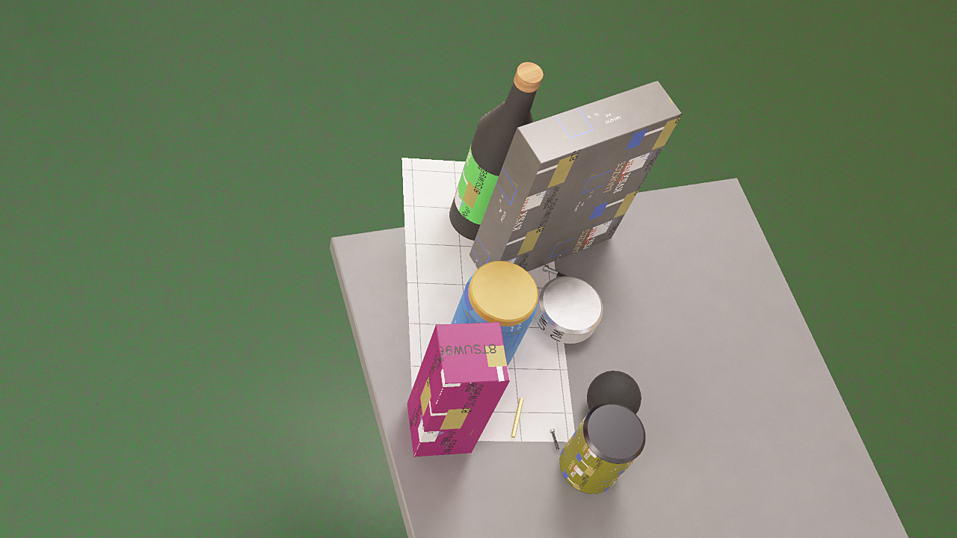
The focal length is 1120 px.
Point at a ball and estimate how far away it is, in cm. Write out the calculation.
Position in the image: (614, 391)
Edges: (588, 389), (640, 393)
Span in the image = sqrt((640 - 588)**2 + (393 - 389)**2) = 52 px
Actual span ~ 6.3 cm
Depth = focal length * actual span / span in the image = 1120 * 6.3 / 52 = 135.7 cm
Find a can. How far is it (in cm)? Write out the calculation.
Position in the image: (568, 309)
Edges: (551, 338), (585, 281)
Span in the image = sqrt((585 - 551)**2 + (338 - 281)**2) = 66 px
Actual span ~ 8.8 cm
Depth = focal length * actual span / span in the image = 1120 * 8.8 / 66 = 149.3 cm
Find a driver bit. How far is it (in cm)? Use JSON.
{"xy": [517, 418], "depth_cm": 136.7}
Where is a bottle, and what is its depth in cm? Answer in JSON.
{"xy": [492, 151], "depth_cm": 133.4}
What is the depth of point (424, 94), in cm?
256.8
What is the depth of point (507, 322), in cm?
127.3
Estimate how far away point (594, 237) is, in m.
1.504
